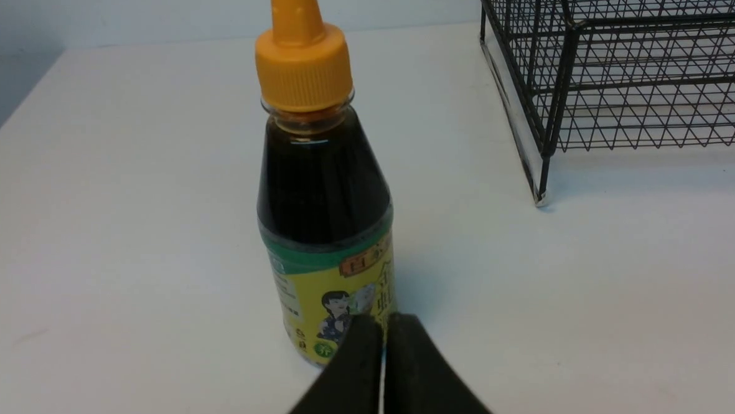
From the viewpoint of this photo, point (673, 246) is 302 millimeters away.
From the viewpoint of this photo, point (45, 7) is 526 millimeters away.
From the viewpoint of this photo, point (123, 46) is 537 millimeters away.
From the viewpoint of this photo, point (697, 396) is 238 millimeters away.
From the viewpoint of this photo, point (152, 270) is 312 millimeters away.
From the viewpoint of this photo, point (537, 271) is 295 millimeters away.
